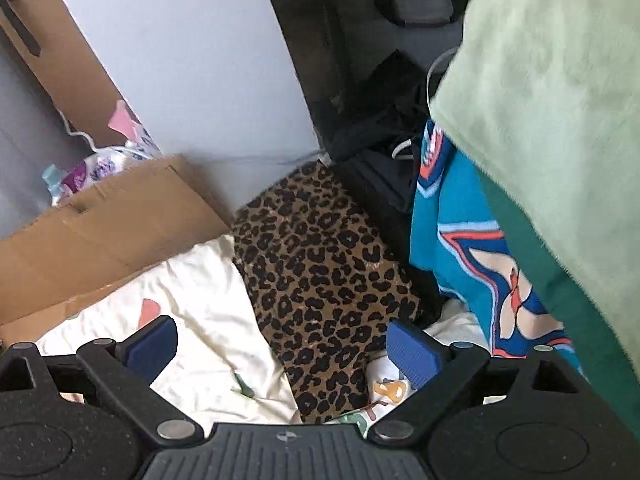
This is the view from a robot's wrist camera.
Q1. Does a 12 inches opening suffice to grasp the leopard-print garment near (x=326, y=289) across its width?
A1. Yes.

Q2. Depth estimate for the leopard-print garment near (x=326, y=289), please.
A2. About 18.5 inches.

